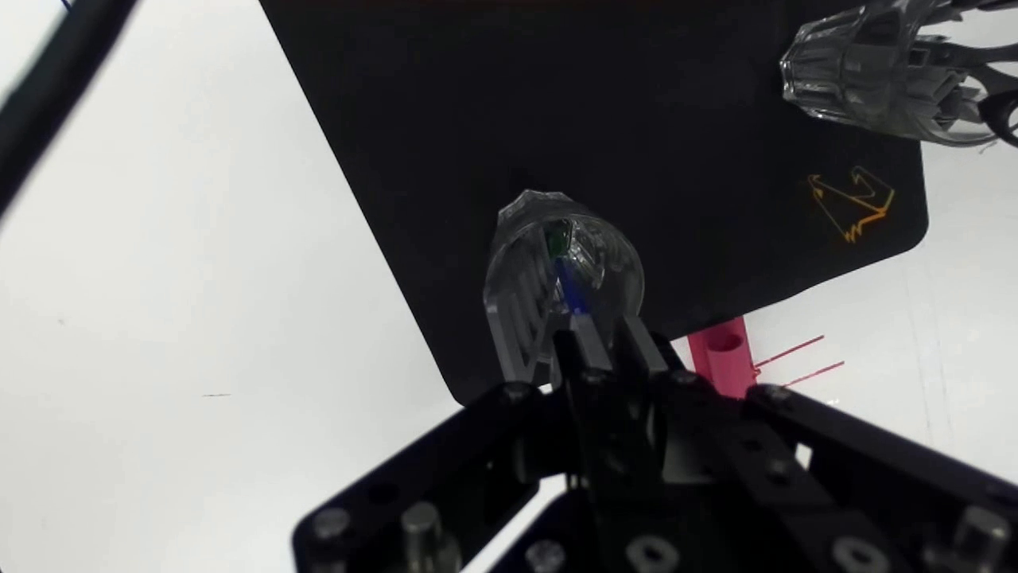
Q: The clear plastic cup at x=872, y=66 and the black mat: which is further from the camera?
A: the black mat
